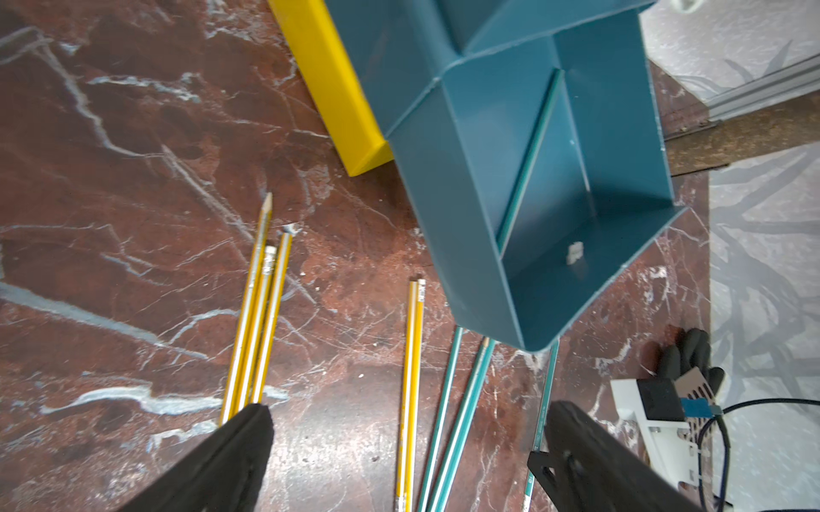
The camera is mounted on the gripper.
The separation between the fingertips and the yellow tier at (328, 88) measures 191mm.
